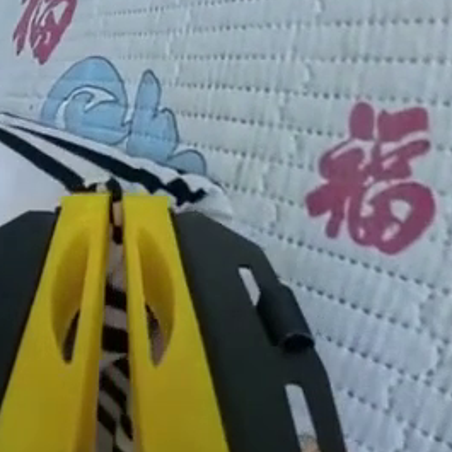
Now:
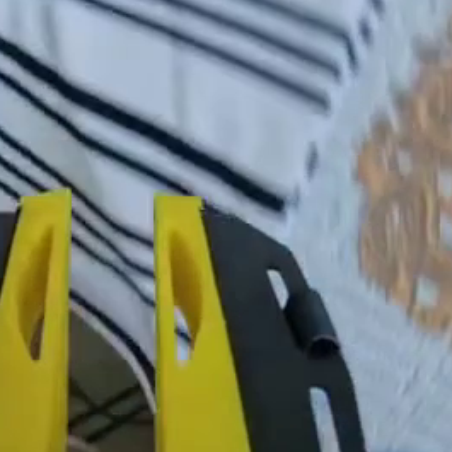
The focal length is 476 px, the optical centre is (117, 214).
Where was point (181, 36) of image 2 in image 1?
hidden
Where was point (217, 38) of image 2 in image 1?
hidden
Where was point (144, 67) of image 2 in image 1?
hidden
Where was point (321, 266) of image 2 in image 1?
out of view
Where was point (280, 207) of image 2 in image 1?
out of view
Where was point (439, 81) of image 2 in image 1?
out of view
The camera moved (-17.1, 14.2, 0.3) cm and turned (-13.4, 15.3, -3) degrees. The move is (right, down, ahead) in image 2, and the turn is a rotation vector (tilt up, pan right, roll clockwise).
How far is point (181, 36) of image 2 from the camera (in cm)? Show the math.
Same point in image 1: hidden, so can't triangulate
Depth by eye ~ 26.3 cm
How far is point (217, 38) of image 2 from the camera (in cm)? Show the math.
Same point in image 1: hidden, so can't triangulate
Depth by eye ~ 24.9 cm
